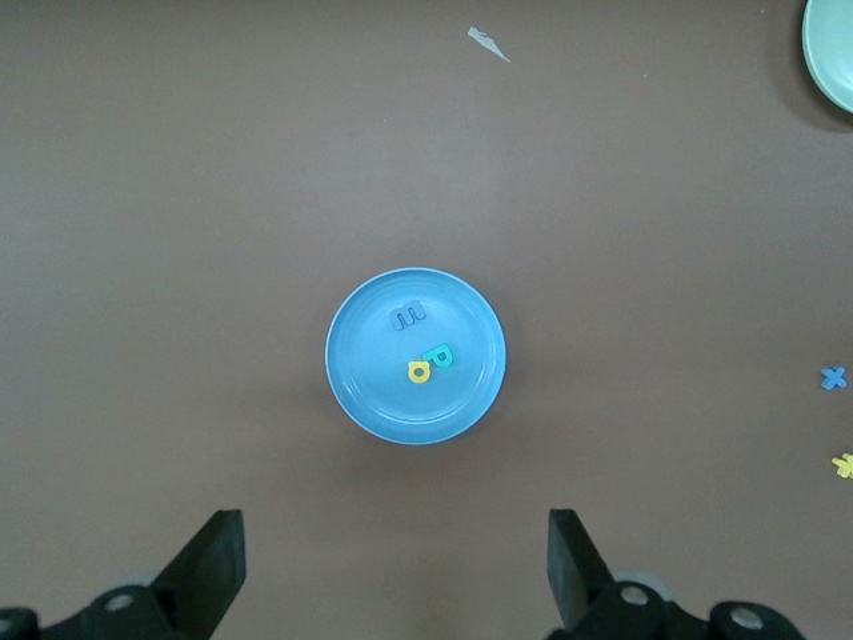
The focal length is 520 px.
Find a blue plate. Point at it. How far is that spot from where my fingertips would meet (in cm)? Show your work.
Where the fingertips would meet: pixel (398, 521), depth ≈ 16.4 cm
Blue plate: pixel (416, 347), depth ≈ 58.4 cm
Ahead = object depth - fingertip depth = 58.4 - 16.4 = 42.0 cm
Right of the fingertips ≈ -0.6 cm
Down from the fingertips ≈ -3.8 cm
Total distance = sqrt(ahead^2 + right^2 + down^2) = sqrt(42.0^2 + (-0.6)^2 + (-3.8)^2) = 42.2 cm
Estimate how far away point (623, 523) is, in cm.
61.8
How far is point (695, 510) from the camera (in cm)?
61.7
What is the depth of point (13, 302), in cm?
57.8
